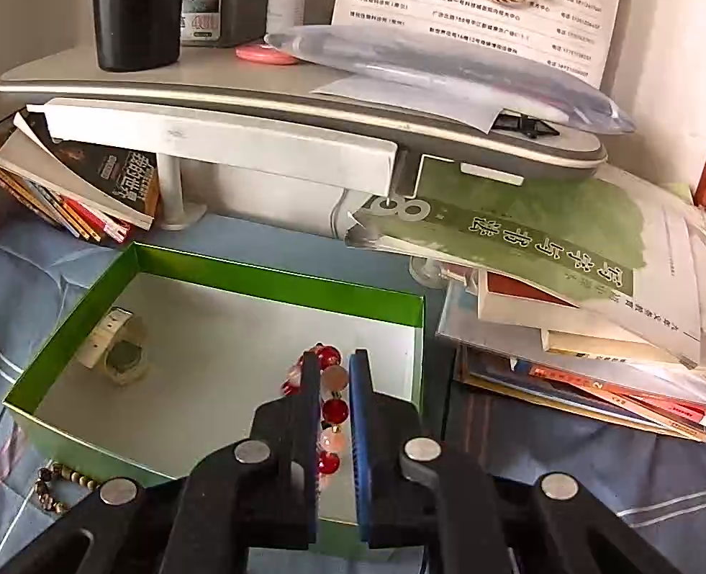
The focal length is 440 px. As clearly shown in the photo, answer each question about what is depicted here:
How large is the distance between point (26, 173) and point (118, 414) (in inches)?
11.73

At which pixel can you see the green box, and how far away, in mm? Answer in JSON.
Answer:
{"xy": [228, 277], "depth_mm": 384}

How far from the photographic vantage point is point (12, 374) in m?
0.321

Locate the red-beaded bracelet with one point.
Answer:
(329, 410)

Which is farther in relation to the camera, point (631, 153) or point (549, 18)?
point (631, 153)

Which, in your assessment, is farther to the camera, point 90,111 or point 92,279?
point 92,279

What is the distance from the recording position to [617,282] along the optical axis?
25.3 cm

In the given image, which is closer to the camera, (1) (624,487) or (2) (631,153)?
(1) (624,487)

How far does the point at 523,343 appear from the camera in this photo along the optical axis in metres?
0.325

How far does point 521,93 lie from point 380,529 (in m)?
0.244

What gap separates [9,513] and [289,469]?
31.7 cm

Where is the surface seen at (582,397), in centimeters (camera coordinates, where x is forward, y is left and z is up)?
(35.7, -20.9, -10.4)

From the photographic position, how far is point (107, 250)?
18.29 inches

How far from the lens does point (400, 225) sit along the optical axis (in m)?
0.292

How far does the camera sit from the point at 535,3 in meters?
0.278

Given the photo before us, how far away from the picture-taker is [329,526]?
21.9 centimetres

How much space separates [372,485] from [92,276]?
466 millimetres

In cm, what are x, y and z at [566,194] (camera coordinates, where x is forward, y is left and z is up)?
(32.7, -17.5, 7.3)

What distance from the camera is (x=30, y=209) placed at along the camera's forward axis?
510mm
